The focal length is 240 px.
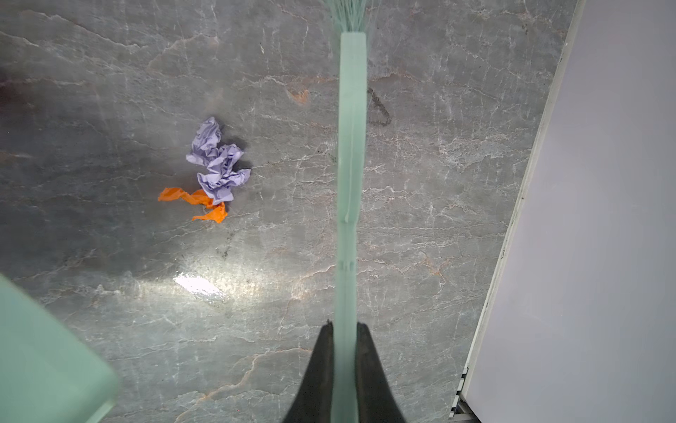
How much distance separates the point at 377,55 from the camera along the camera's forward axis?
242 mm

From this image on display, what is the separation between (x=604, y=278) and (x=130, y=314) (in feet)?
1.678

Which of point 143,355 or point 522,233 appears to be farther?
point 522,233

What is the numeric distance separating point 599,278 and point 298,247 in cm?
35.4

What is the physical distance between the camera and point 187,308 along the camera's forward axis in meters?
0.238

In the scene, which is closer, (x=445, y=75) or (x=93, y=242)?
(x=93, y=242)

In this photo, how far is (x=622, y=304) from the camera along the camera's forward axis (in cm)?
26.3

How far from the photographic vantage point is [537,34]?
0.288m

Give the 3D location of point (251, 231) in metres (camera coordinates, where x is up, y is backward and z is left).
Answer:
(-0.026, -0.241, 0.092)

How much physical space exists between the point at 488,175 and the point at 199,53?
1.111ft

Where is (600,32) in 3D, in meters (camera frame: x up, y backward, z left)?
(0.193, -0.284, -0.311)

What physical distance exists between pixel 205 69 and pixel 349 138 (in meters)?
0.193

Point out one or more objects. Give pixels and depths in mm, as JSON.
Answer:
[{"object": "brush", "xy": [352, 183], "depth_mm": 91}]

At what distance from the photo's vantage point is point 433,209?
293 mm

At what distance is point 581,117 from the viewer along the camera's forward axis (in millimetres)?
294

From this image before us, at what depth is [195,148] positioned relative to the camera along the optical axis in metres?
0.204

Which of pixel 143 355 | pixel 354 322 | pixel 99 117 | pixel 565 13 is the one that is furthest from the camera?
pixel 565 13

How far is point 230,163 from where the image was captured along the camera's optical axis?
213 mm
